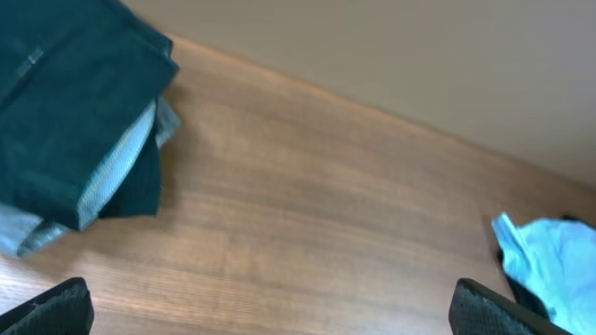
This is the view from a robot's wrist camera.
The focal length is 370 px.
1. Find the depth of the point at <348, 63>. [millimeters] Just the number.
563
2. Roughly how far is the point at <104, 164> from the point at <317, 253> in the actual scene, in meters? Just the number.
0.271
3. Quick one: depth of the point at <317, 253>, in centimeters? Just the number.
46.7
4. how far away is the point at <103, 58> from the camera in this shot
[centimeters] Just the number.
32.2
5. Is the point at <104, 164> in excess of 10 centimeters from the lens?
yes
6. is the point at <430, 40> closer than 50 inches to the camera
yes
